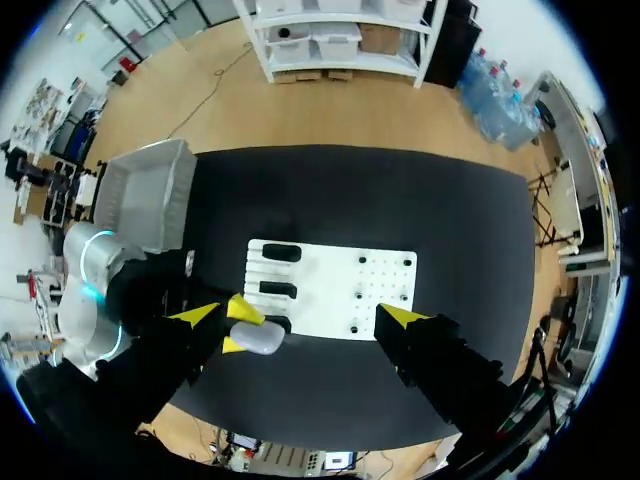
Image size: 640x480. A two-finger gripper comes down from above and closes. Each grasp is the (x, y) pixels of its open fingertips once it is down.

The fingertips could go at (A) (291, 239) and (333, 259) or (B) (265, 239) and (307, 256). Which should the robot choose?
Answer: B

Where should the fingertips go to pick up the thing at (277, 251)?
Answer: [[283, 267], [285, 239]]

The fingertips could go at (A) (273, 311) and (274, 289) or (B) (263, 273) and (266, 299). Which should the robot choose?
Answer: B

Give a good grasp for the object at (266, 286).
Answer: [[279, 299], [282, 275]]

